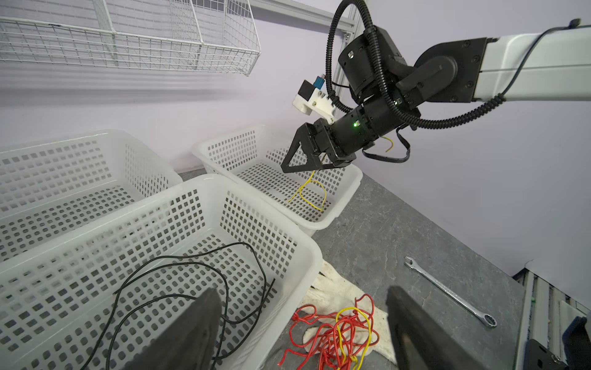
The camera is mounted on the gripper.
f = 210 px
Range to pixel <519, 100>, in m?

0.204 m

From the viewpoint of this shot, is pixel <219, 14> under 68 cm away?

yes

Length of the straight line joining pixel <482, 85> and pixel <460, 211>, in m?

0.515 m

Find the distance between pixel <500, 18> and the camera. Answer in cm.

46.3 cm

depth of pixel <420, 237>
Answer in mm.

542 mm

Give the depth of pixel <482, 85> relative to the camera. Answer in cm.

21.3 cm

